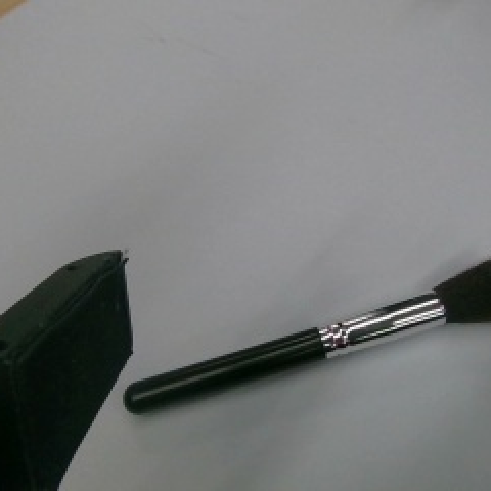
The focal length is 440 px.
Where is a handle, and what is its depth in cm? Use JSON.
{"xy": [293, 350], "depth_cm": 15.9}
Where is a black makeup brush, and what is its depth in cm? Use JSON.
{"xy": [475, 297], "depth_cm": 15.7}
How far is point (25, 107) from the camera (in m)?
0.235
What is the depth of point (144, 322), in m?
0.177
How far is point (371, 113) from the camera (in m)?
0.213
